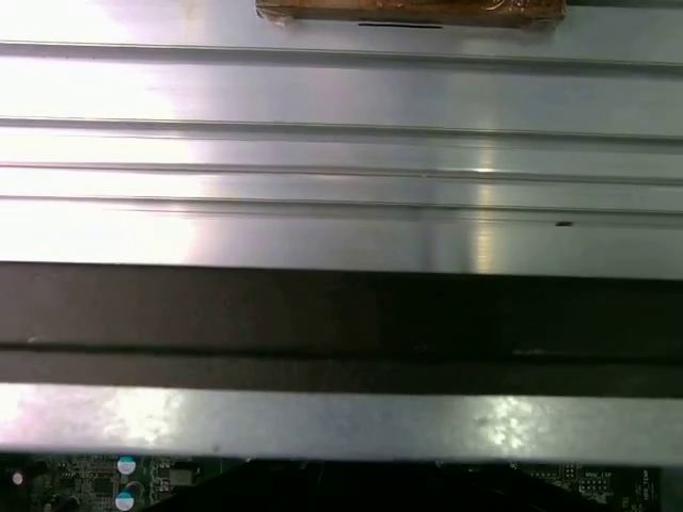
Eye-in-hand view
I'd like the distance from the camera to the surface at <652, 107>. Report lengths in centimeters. About 22.1 cm.
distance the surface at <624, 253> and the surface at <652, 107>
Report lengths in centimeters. About 7.8 cm.
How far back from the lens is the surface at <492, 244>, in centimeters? About 22.3 cm.
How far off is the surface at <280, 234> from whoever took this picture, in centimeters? About 22.3 cm.
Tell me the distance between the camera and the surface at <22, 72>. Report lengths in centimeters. About 21.6 cm.
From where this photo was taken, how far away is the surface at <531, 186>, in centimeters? About 22.3 cm.
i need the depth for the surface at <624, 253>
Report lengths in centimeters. About 22.4 cm.
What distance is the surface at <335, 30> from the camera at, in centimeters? About 21.9 cm.
